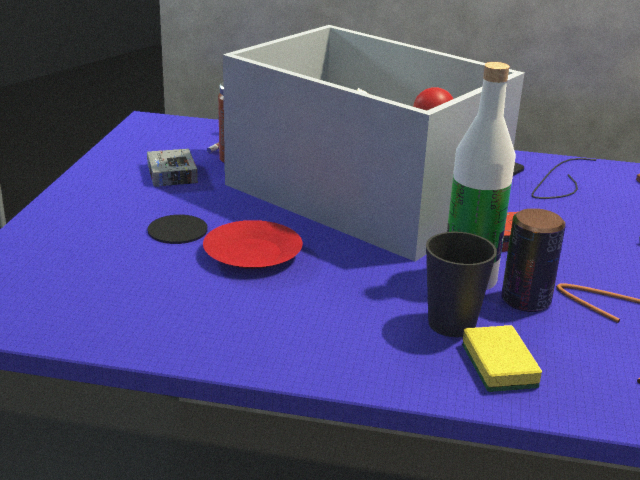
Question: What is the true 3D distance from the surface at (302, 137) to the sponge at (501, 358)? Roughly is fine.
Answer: Close to 0.5 meters.

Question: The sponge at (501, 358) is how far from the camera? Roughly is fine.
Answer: I'd estimate 1.0 meters.

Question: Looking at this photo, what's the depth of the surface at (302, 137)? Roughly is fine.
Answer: Approximately 1.3 meters.

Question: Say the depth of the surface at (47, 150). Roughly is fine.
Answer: It's roughly 3.8 meters from the lens.

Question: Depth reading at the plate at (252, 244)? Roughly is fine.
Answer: Close to 1.3 meters.

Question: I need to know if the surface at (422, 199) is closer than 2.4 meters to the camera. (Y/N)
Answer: Y

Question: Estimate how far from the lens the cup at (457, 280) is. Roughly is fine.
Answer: Approximately 1.1 meters.

